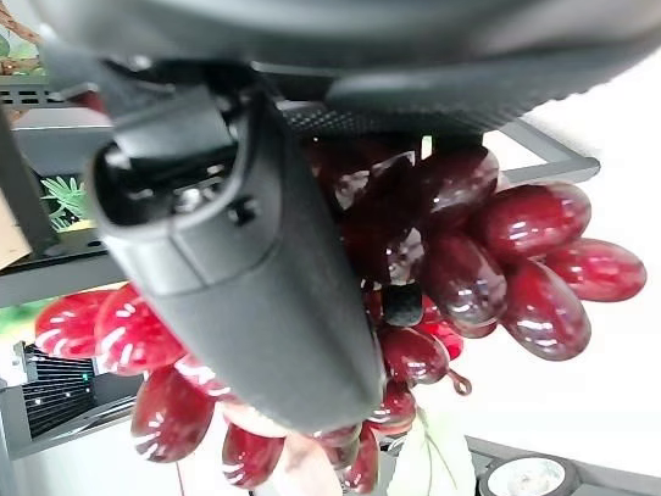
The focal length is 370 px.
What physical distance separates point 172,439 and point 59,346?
41mm

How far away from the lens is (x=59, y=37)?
4.8cm

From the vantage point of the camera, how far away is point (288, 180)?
0.190ft

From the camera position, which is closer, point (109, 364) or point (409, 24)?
point (409, 24)

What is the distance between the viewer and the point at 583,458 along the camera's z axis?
0.631 m

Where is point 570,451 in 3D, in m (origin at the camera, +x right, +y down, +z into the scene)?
(0.438, 0.373, 0.653)

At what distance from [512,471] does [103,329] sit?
81.7cm

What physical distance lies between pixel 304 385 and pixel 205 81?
54 mm

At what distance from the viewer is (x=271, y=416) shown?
0.077 m

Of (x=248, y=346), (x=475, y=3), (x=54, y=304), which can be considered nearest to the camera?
(x=475, y=3)

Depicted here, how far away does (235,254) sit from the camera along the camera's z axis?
0.054 metres

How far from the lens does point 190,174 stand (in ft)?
0.186

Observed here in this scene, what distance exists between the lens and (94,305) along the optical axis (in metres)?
0.109

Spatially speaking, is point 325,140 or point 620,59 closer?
point 620,59

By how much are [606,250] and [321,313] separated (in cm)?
8.7

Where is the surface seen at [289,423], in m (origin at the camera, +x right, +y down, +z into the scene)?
(-0.009, 0.037, 0.079)

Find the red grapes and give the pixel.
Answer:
[503,258]

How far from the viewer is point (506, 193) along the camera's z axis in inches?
3.83
